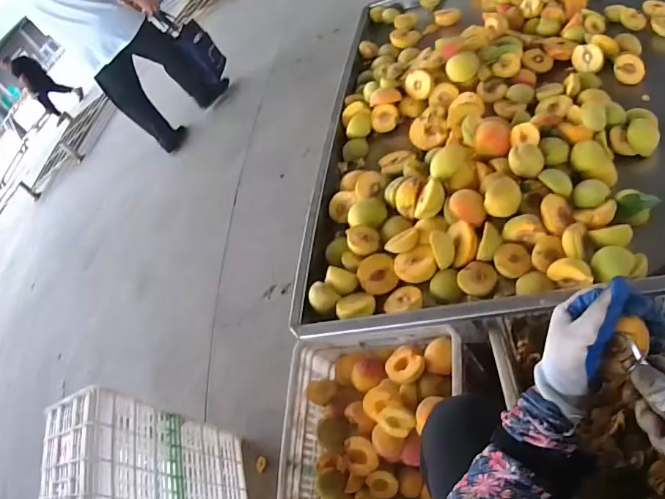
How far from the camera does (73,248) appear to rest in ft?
9.18

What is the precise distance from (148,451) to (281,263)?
2.768ft

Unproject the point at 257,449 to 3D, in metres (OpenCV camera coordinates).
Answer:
(-0.239, 0.561, 1.213)

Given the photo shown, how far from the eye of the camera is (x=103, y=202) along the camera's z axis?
290.8 cm

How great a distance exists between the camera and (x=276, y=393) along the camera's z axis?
1302mm

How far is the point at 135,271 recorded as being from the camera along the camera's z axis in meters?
2.11

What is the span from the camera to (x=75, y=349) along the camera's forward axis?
2.17m

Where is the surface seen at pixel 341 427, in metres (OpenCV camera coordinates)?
(0.009, 0.380, 0.929)

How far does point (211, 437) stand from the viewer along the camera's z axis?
3.742ft

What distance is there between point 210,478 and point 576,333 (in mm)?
1026

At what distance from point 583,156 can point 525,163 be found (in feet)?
0.31

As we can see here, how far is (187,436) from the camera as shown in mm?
1066

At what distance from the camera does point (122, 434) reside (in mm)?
893

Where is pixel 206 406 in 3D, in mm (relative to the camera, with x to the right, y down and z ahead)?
(-444, 501, 1418)

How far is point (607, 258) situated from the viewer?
1.704 ft
